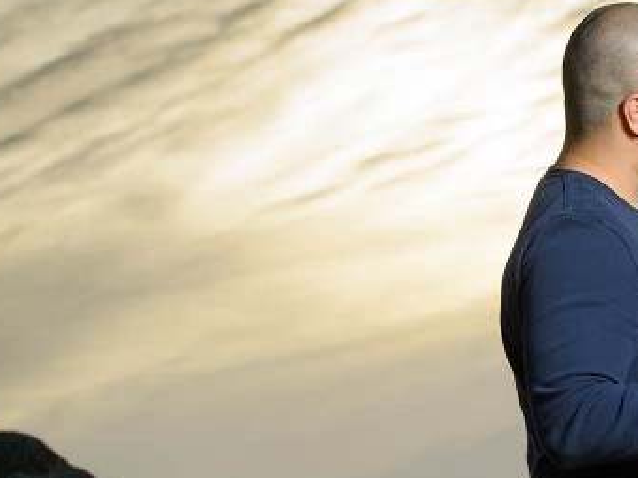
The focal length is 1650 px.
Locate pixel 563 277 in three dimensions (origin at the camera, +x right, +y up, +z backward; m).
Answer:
(0.48, -0.08, -3.24)

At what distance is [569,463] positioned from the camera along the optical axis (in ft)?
10.2

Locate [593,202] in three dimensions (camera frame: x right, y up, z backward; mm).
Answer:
(563, 76, -3359)

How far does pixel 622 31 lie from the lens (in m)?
3.47

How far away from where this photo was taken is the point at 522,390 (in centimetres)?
345

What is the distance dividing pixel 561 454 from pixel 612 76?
2.77 feet

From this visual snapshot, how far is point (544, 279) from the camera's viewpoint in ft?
10.7

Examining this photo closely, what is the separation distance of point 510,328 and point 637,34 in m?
0.67

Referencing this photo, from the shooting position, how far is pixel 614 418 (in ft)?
10.1

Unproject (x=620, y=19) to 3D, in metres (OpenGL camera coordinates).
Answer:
(0.64, 0.47, -3.50)

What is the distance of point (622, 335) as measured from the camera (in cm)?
319

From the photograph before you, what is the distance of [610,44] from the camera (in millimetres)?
3466

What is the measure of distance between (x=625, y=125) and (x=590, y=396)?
2.17ft

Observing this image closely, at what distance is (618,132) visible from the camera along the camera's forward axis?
11.4 ft

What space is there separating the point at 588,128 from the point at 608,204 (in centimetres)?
21

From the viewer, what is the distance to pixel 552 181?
11.4 feet
